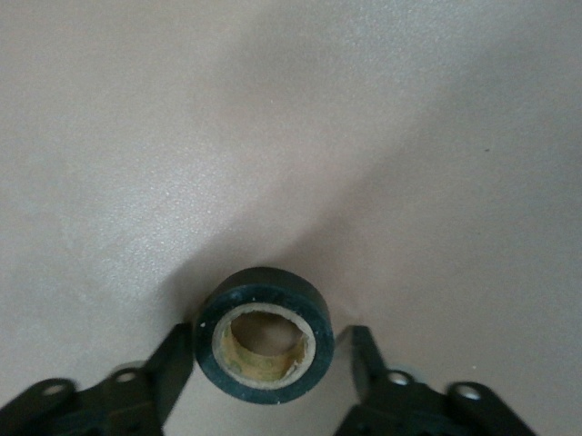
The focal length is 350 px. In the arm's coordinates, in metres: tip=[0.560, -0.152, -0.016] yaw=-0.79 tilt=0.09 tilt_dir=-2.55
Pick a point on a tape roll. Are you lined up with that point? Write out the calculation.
Tape roll: at (265, 335)
Spot straight below the gripper: (271, 354)
Gap right in the picture ≈ -0.001 m
Gap up in the picture ≈ 0.018 m
Picture right, in the arm's axes = (cos(yaw), sin(yaw)) = (cos(-0.79), sin(-0.79)) = (0.704, -0.710)
Picture up, in the arm's axes = (-sin(yaw), cos(yaw)) = (0.710, 0.704)
Move = gap right × picture right + gap up × picture up = -0.001 × (0.704, -0.710) + 0.018 × (0.710, 0.704) = (0.012, 0.013) m
Goal = tip + move = (0.560, -0.152) + (0.012, 0.013) = (0.572, -0.139) m
Distance to move = √(0.012² + 0.013²) = 0.018 m
Lined up (within 0.02 m)? 0.018 < 0.02, so yes
